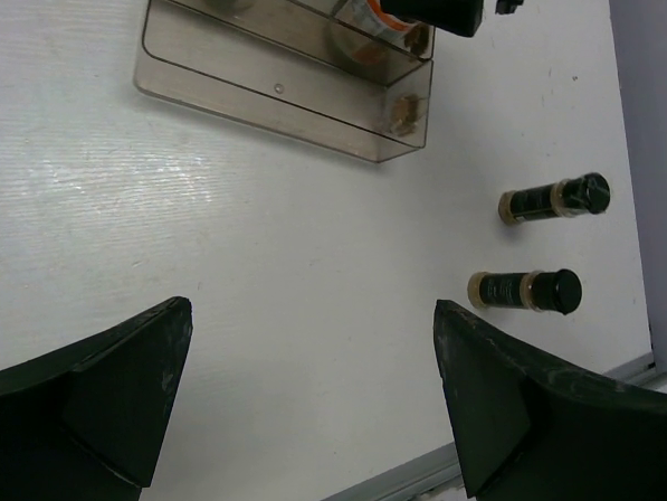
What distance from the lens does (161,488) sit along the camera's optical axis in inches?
12.42

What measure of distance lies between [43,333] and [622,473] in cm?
32.7

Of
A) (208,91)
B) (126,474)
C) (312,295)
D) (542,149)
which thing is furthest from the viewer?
(542,149)

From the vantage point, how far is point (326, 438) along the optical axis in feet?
1.261

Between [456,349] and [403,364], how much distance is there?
32.2 centimetres

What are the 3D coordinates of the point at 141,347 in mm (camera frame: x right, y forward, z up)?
(-49, 110, -25)

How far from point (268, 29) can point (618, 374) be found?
0.633m

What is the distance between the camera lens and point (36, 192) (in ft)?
0.948

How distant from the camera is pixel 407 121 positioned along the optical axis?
15.51 inches

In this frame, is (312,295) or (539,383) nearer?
(539,383)

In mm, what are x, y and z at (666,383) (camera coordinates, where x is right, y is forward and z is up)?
(513, 673, -204)

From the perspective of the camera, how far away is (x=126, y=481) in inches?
4.00

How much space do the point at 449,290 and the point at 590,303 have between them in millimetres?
257

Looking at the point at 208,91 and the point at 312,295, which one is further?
the point at 312,295

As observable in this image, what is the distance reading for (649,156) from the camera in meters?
0.678

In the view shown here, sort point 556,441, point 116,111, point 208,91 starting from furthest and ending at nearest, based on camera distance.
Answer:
point 208,91 → point 116,111 → point 556,441

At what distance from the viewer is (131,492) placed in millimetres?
105

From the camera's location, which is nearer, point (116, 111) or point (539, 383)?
point (539, 383)

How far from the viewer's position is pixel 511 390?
0.282ft

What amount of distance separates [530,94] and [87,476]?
601mm

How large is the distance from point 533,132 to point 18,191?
0.540 metres

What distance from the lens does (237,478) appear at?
0.343 m

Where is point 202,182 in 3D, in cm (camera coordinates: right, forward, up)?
(-10.3, 34.5, 5.3)
